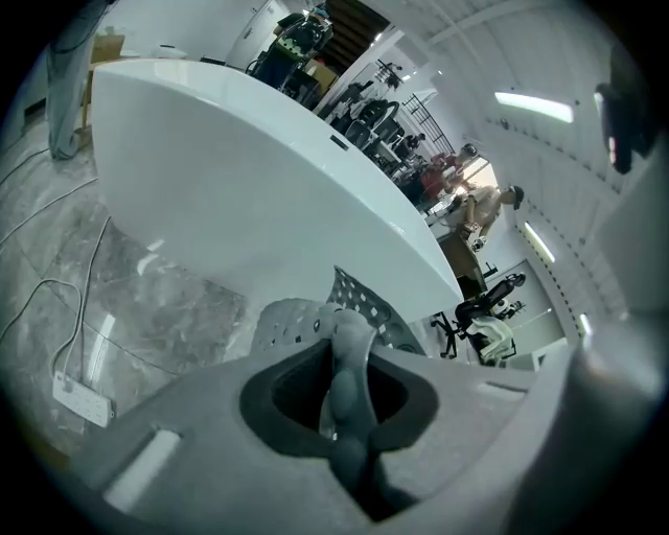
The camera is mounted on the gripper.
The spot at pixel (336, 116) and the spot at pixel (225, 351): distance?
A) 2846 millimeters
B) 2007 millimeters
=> A)
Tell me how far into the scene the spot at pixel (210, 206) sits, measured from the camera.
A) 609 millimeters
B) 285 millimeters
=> B)
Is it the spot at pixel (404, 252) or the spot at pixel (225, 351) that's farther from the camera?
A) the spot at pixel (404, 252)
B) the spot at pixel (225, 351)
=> B)
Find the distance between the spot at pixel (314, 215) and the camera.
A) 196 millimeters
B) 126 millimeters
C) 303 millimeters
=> C)
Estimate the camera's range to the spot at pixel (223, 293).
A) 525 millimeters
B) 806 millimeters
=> A)
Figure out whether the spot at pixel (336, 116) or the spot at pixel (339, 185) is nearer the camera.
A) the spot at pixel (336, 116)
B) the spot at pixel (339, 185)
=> B)
